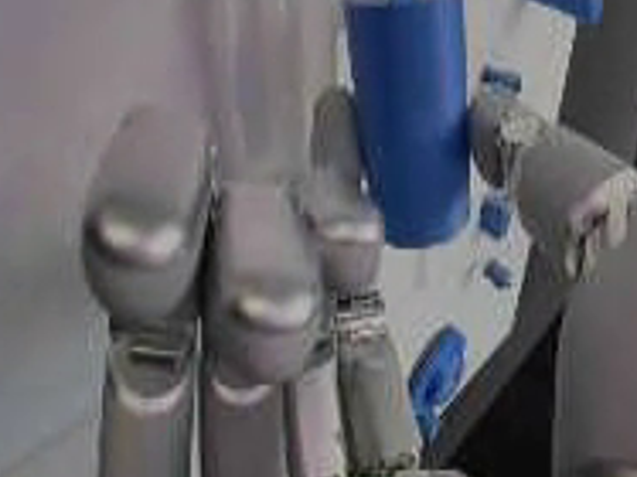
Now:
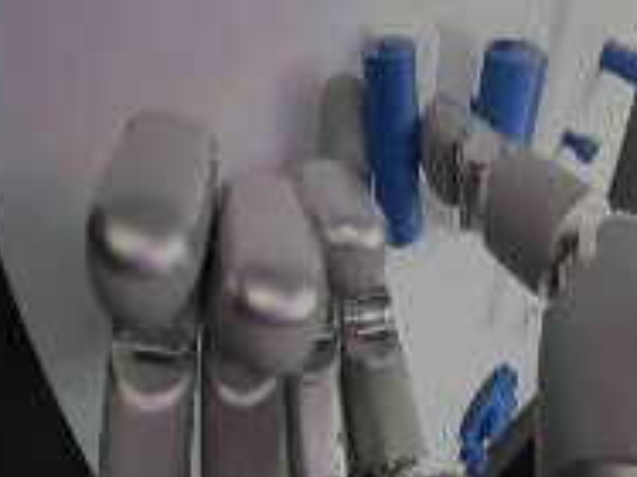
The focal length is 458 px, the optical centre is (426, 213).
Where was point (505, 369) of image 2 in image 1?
[451, 330]
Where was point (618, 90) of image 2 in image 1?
[553, 22]
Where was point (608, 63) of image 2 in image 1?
out of view
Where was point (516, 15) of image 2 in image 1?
out of view
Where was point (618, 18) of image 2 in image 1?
out of view
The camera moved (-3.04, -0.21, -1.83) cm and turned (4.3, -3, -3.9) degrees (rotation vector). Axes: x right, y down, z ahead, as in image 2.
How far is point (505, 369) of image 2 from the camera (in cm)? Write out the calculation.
Same point in image 1: (451, 330)
Lens distortion: too large to triangulate
Estimated depth ≈ 33.3 cm
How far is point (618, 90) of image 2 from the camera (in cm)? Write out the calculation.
Same point in image 1: (553, 22)
Lens distortion: too large to triangulate
Estimated depth ≈ 29.6 cm
